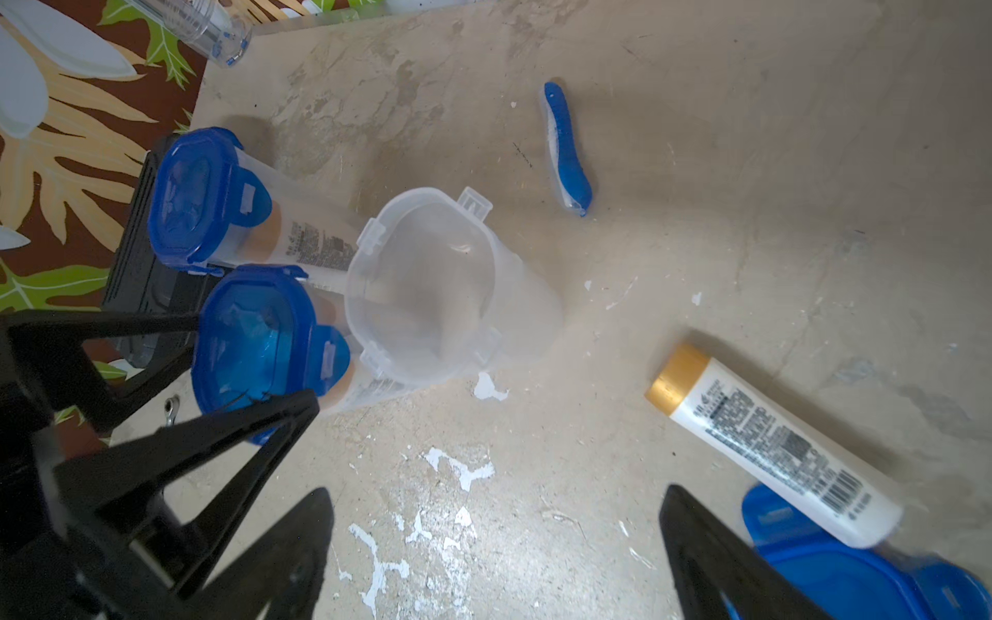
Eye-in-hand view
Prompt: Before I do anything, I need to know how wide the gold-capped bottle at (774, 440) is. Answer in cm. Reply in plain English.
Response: I'd put it at 3.8 cm.

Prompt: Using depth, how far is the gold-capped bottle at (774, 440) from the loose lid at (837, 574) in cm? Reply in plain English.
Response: My estimate is 7.5 cm.

